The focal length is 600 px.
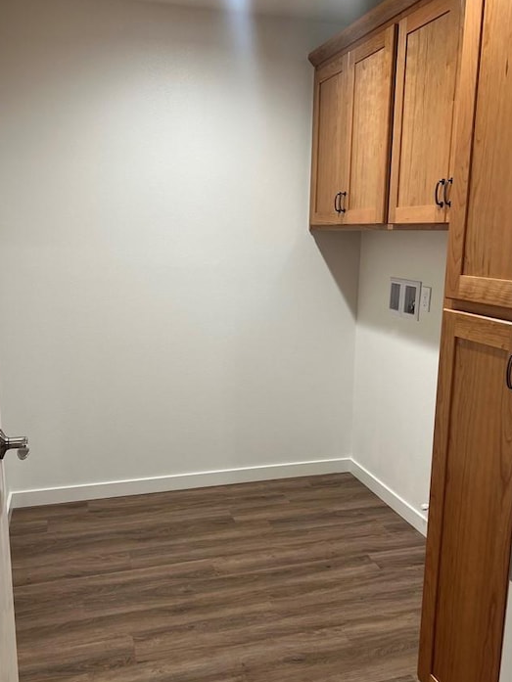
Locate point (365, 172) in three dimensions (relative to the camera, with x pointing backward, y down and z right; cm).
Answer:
(-287, -79, 52)

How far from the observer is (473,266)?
1552 mm

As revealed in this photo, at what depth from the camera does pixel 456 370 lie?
162 centimetres

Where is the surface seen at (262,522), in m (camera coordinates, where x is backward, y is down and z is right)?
(-3.20, 0.98, 0.04)

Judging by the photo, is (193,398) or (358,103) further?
(193,398)

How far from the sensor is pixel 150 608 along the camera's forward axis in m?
2.45

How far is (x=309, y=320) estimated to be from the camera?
12.1ft

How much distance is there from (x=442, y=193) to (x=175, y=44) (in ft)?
5.71

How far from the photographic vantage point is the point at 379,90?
272 centimetres

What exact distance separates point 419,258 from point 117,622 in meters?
2.17

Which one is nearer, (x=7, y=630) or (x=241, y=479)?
(x=7, y=630)

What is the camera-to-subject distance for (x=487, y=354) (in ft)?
4.93

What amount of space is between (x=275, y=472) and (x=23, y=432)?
151 centimetres

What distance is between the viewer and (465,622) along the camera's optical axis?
1.62m

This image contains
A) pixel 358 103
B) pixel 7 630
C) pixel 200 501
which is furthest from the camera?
pixel 200 501

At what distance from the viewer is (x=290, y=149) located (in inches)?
137

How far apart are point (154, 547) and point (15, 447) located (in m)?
1.75

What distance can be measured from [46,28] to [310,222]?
5.49 feet

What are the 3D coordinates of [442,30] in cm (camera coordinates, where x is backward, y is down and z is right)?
(-226, -115, 69)

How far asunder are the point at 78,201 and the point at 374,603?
7.96ft

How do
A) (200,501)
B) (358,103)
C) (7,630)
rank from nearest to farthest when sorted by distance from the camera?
(7,630)
(358,103)
(200,501)

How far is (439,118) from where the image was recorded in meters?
2.33

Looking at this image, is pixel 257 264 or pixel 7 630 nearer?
pixel 7 630
